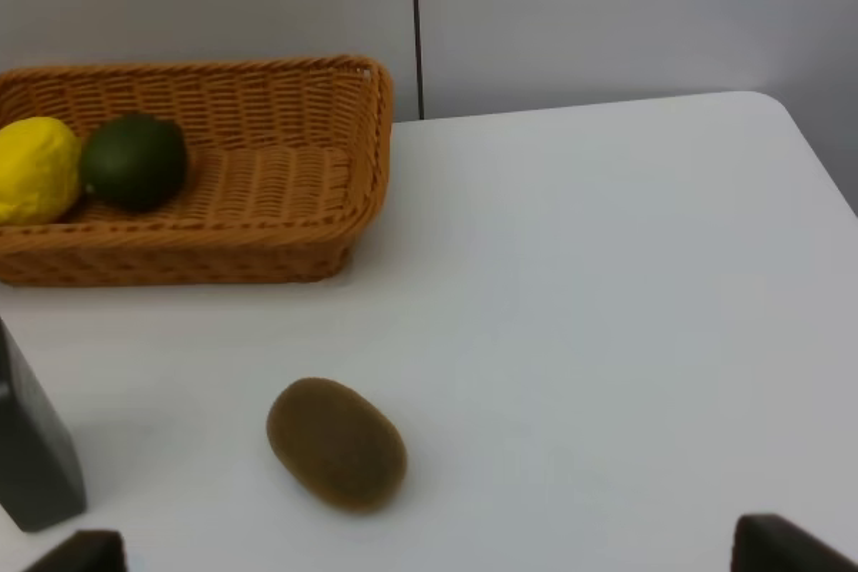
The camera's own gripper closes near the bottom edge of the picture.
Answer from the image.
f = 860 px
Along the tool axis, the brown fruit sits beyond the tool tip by 27.7 cm.
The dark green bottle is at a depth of 38.2 cm.
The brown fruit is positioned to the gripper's left.
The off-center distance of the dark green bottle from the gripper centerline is 17.8 cm to the left.
